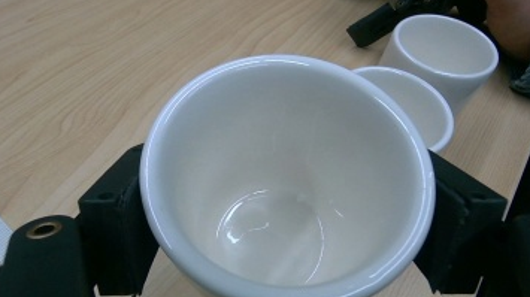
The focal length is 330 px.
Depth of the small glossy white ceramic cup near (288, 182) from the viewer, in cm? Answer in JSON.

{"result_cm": 12.1}

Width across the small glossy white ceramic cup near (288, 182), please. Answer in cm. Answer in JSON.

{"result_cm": 7.0}

